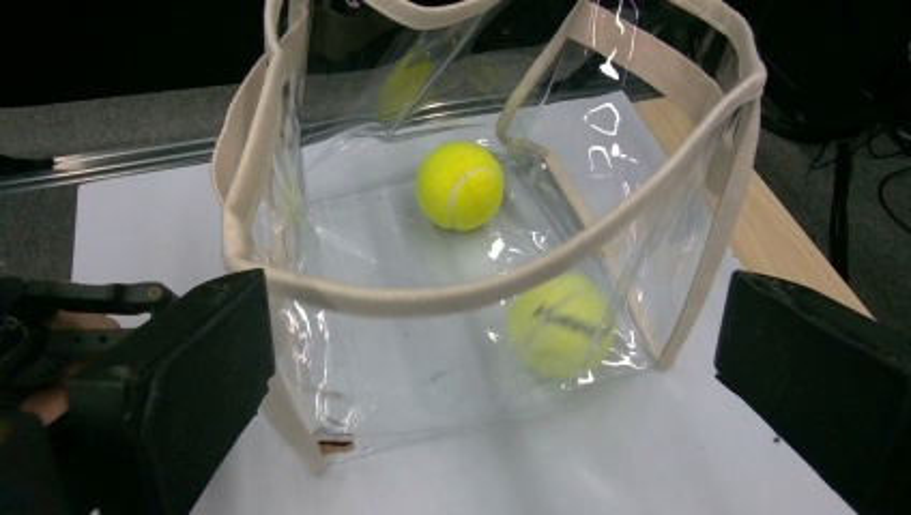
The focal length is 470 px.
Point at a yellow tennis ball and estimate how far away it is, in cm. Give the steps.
Position in the image: (460, 172)
Opposite edges: (415, 186), (503, 186)
Apparent size = 503 - 415 = 88 px
True size ≈ 6.5 cm
Distance from the camera = focal length * true size / apparent size = 470 * 6.5 / 88 = 34.7 cm
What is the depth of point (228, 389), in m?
0.071
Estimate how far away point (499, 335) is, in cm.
33.5
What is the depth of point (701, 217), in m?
0.249
